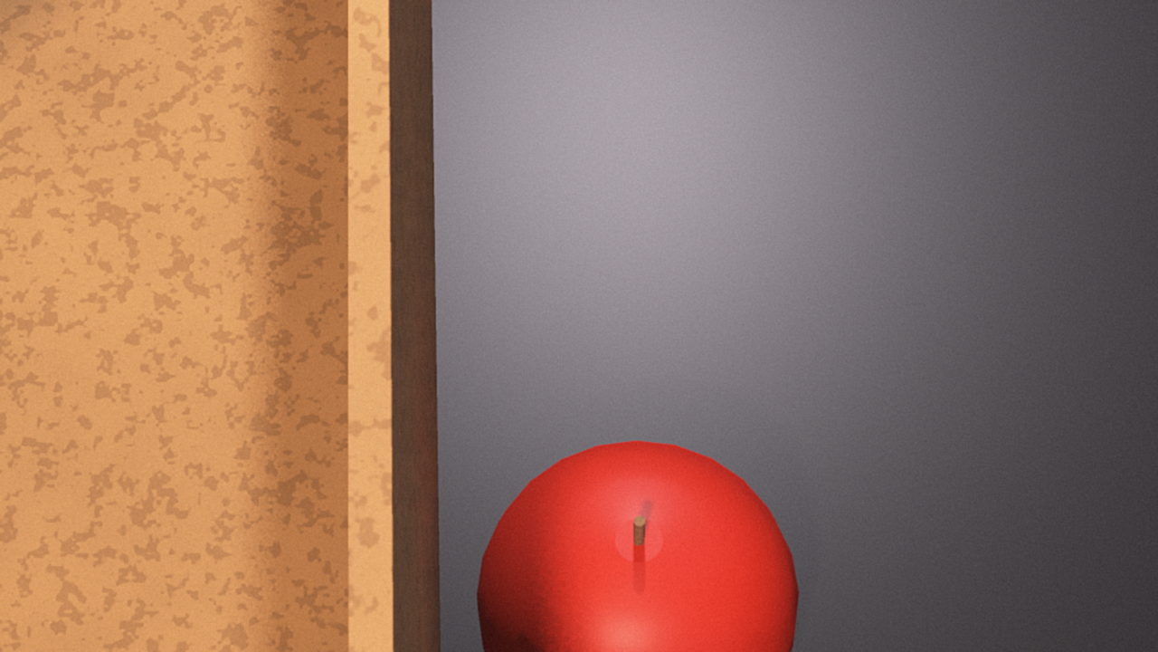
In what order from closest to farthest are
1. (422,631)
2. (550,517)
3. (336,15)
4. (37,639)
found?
(422,631) < (550,517) < (37,639) < (336,15)

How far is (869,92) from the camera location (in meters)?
0.888

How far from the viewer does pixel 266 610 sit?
820 millimetres

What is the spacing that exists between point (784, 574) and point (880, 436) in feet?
0.262

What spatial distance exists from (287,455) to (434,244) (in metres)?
0.067

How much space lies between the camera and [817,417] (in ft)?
2.775

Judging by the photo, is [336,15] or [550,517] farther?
[336,15]

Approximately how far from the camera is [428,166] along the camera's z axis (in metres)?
0.835

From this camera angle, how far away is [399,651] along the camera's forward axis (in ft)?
1.985

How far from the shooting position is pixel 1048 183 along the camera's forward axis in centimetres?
87.6

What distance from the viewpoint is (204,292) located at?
0.859 meters

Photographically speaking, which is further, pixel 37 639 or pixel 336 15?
pixel 336 15

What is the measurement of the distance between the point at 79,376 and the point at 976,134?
0.231 meters

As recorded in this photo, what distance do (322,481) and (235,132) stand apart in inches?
3.93

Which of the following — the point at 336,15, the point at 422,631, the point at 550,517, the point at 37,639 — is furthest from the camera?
the point at 336,15

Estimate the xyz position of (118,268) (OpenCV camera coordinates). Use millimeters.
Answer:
(-113, -14, 863)

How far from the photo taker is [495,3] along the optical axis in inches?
35.50

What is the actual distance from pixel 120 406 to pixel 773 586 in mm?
175

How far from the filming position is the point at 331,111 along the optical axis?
0.883 metres

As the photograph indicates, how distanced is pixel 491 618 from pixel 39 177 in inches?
7.28

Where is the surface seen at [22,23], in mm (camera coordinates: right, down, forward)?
(-142, -77, 896)

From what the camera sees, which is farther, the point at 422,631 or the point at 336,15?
the point at 336,15

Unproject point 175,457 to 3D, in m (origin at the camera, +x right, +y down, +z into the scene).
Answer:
(-0.096, 0.031, 0.839)
